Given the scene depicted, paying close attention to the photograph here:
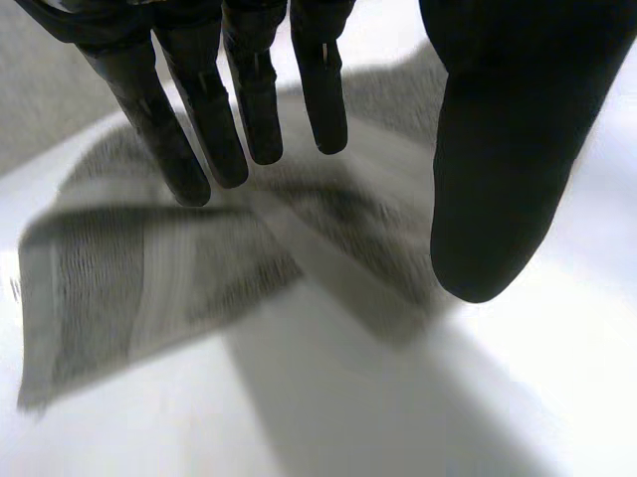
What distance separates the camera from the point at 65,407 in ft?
0.666

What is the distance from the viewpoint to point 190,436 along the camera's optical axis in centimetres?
17.5

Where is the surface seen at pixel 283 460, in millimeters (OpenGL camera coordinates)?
(-15, -90, -159)

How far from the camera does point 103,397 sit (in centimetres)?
19.9

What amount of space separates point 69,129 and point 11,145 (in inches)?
3.49

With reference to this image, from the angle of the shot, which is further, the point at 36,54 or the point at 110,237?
the point at 36,54

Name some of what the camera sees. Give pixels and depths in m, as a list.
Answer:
- towel (109, 289): 0.240 m

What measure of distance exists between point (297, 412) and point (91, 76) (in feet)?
2.274

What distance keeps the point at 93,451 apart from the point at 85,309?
86mm

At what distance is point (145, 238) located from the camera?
10.07 inches

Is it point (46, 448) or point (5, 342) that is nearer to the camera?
point (46, 448)

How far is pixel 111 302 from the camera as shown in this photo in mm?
234

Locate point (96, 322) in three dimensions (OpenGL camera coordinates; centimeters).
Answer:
(-13.1, -4.8, -22.8)

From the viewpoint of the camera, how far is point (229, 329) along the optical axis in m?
0.206

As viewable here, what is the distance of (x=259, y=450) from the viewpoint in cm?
16.4

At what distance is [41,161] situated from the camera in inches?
24.53

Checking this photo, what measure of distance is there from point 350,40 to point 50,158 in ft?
1.642

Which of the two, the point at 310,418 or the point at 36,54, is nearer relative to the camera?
the point at 310,418
